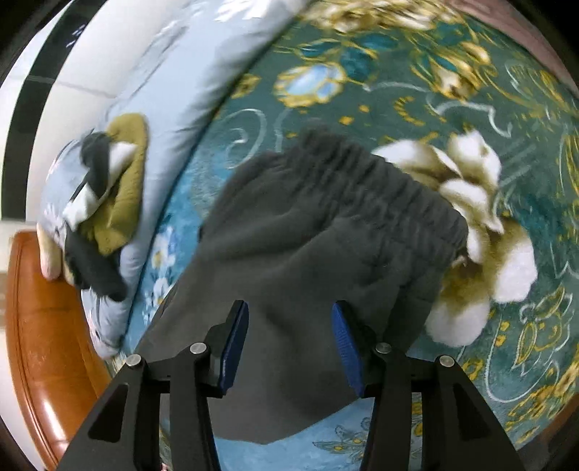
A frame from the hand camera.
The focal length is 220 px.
Query: Distance of the spot at pixel [298, 241] from the lens?
[1] 80 millimeters
[2] 150 millimeters
[3] 43 millimeters
[4] 23 millimeters
Result: 2
Query: What's the camera's distance to the spot at pixel [371, 129]?
[1] 153 millimeters
[2] 249 millimeters
Result: 1
Query: From where this photo was taken, how far away is the spot at pixel [410, 244]?
[1] 112 millimeters
[2] 57 millimeters
Result: 1
Query: Distance from camera: which is greater, the spot at pixel [441, 361] or the spot at pixel [182, 76]?
[1] the spot at pixel [182, 76]
[2] the spot at pixel [441, 361]
Result: 1
Query: Give the 3D distance separating the spot at pixel [244, 61] and the spot at pixel [371, 129].
[1] 404 millimeters
[2] 212 millimeters
Result: 2
Query: The spot at pixel [244, 61] or the spot at pixel [453, 113]: which one is farther away from the camera?
[1] the spot at pixel [453, 113]
[2] the spot at pixel [244, 61]
Result: 2
Query: Give the 3D distance separating the spot at pixel [441, 361] and the spot at pixel [410, 244].
[1] 7 millimeters
[2] 67 millimeters
[3] 32 millimeters
[4] 15 millimeters
Result: 2
